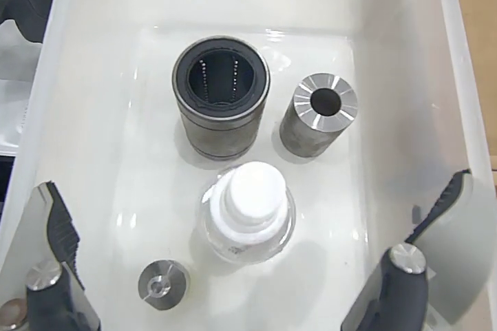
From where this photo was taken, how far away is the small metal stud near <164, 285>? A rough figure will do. Around 16 centimetres.
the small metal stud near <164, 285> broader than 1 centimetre yes
